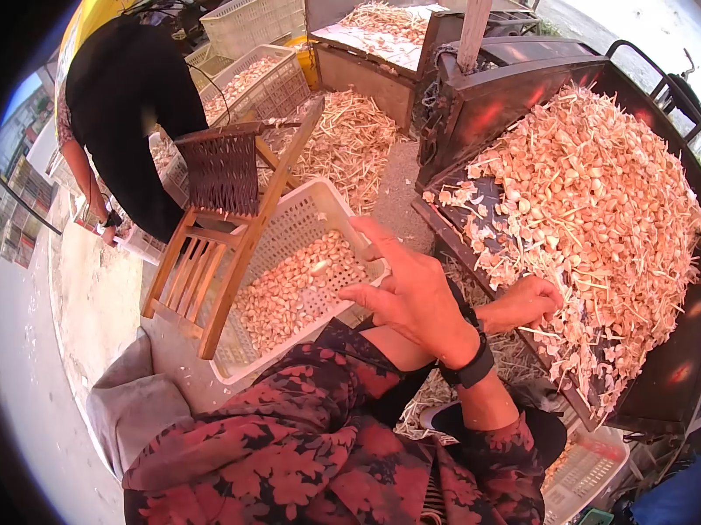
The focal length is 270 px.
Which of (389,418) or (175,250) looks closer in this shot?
(389,418)

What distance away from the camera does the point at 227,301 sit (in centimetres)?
54.5

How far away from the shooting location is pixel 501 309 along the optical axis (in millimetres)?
303

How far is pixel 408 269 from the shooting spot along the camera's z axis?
221 mm

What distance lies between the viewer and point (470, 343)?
0.221 metres

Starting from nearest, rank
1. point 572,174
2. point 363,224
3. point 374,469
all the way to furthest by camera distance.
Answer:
point 374,469 → point 363,224 → point 572,174

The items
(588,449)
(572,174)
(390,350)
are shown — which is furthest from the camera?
(588,449)

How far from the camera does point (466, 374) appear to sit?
0.700 feet

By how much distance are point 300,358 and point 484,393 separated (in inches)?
7.68

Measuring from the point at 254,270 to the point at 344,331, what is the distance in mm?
571

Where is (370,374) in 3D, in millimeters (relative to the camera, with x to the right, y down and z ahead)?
(21, 132, 302)

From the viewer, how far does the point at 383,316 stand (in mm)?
243

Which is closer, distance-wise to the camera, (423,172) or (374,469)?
(374,469)

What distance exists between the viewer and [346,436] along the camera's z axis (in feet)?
0.566

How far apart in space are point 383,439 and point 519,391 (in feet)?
1.814

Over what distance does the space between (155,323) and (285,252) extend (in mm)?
540

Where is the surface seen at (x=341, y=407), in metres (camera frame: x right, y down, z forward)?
(-0.012, 0.142, 0.240)

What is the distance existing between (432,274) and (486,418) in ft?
0.570

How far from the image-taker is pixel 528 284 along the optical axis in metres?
0.310

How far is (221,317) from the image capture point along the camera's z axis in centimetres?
53.1

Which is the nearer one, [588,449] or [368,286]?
[368,286]

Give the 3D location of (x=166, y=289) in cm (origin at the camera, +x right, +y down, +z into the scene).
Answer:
(-48.8, 6.6, 59.0)

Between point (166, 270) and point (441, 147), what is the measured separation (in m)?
0.702
